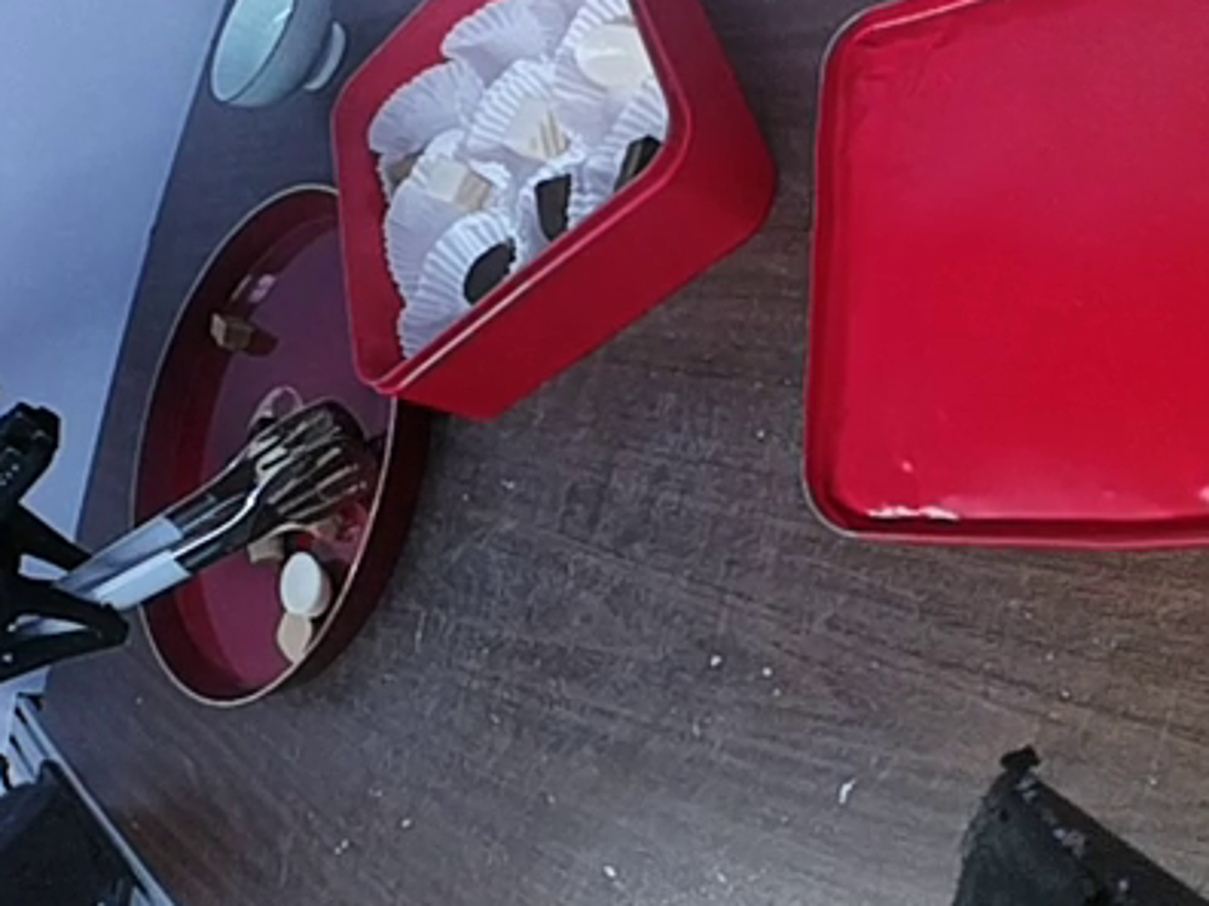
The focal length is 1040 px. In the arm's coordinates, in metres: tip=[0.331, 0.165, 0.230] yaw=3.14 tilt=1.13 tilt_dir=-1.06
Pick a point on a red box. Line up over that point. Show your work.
Red box: at (691, 208)
Spot straight below the gripper: (1115, 766)
Gap right in the picture ~ -0.095 m
Gap up in the picture ~ 0.200 m
Picture right, in the arm's axes = (cos(yaw), sin(yaw)) = (cos(3.14), sin(3.14)) = (-1.000, 0.002)
Picture up, in the arm's axes = (-sin(yaw), cos(yaw)) = (-0.002, -1.000)
Move = gap right * picture right + gap up * picture up = -0.095 * (-1.000, 0.002) + 0.200 * (-0.002, -1.000) = (0.095, -0.200) m
Goal = tip + move = (0.331, 0.165) + (0.095, -0.200) = (0.426, -0.035) m
Distance to move = sqrt(0.095**2 + (-0.200)**2) = 0.221 m
Lined up already (within 0.02 m)? 0.221 >= 0.02, so no
